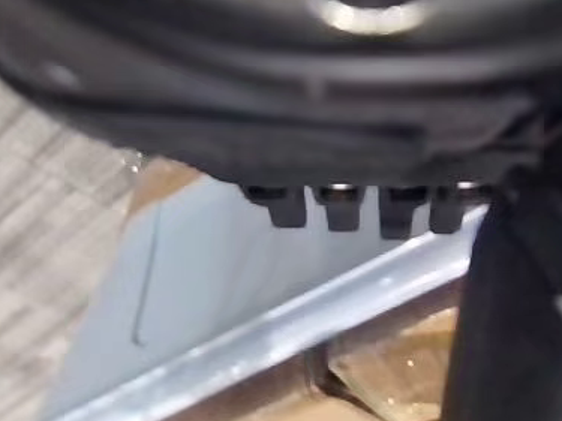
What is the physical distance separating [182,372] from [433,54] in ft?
0.978

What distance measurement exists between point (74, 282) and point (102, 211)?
0.858 feet

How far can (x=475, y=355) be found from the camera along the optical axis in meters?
0.055

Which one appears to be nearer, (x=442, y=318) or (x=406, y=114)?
(x=406, y=114)

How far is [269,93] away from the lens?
53 millimetres

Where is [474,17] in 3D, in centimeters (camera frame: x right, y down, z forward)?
(1.9, -2.0, 4.5)

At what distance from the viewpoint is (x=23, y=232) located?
3.400 feet

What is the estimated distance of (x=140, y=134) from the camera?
6.5 centimetres

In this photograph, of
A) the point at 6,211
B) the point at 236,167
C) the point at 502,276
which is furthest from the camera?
the point at 6,211

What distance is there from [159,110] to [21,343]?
1.479 metres

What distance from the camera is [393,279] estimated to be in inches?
9.52

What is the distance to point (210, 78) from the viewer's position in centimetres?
5.3

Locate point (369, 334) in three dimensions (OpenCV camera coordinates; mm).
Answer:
(50, 72, 250)

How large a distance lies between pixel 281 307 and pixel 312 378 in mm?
51

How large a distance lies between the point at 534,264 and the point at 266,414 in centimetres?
29.2

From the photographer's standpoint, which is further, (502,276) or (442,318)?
(442,318)

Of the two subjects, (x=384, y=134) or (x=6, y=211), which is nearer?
(x=384, y=134)

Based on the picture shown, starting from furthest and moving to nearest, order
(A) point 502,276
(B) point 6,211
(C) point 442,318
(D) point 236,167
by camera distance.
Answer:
(B) point 6,211, (C) point 442,318, (D) point 236,167, (A) point 502,276

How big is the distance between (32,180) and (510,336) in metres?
1.013

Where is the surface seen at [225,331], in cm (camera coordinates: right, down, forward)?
(-3.6, 8.1, 30.4)

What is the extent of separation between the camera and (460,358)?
0.060 metres

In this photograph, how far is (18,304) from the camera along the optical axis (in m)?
1.212

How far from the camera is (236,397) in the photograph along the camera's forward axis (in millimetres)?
313
